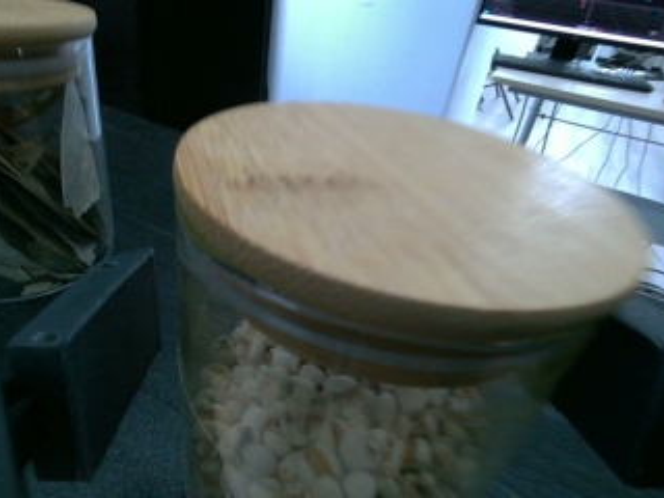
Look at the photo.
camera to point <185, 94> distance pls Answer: Roughly 59.6 inches.
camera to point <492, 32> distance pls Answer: Roughly 66.2 inches.
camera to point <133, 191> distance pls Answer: Roughly 8.5 inches.
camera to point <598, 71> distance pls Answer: Roughly 58.1 inches.
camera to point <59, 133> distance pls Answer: Roughly 5.0 inches.
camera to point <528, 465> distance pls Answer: Roughly 5.0 inches.
